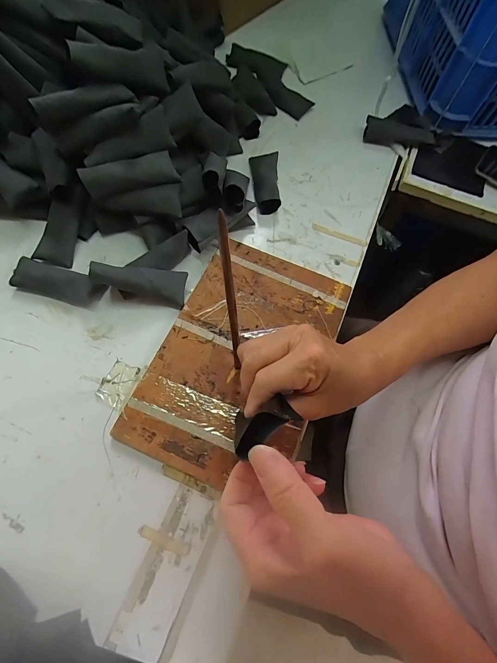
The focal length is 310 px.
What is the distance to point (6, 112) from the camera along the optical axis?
1.313ft

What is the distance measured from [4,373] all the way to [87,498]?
0.167 m

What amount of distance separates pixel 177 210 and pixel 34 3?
10.15 inches

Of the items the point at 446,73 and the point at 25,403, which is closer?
the point at 25,403

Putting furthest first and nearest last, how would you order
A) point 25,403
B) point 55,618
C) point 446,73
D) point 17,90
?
point 446,73
point 17,90
point 25,403
point 55,618

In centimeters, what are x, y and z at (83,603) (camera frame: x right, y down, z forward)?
(-14.4, 23.7, 27.3)

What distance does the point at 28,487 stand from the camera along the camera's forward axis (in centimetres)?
30.5

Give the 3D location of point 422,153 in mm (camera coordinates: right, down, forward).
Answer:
(271, -276, 487)

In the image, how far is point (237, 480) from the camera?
192mm

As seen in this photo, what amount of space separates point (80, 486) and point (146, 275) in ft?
0.752

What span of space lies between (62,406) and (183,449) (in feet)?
0.460

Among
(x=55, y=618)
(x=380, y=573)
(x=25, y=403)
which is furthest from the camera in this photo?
(x=25, y=403)

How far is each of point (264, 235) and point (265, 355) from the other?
0.837 feet

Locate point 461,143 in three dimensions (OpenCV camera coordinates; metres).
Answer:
(0.336, -0.298, 0.495)

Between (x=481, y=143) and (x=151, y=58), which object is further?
(x=481, y=143)

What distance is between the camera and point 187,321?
366 mm

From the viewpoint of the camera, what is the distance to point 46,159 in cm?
37.3

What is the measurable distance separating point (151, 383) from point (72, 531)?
0.493 ft

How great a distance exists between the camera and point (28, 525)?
0.293 metres

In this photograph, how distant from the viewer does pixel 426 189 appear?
0.471 m

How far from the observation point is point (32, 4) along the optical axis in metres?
0.343

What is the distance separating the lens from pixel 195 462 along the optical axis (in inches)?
12.12
